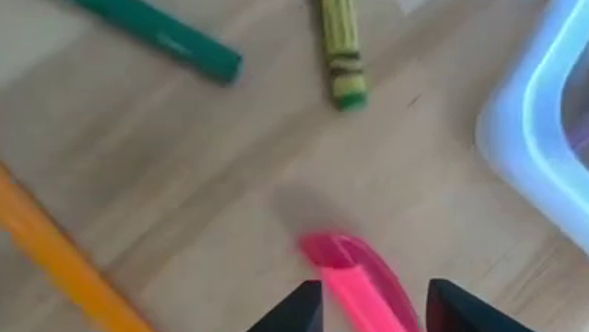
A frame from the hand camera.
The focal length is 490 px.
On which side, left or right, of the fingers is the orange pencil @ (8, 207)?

left

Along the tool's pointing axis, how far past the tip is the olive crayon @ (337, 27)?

approximately 1.7 in

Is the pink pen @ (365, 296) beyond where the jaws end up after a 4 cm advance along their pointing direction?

no

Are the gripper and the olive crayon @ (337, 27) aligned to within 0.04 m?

no

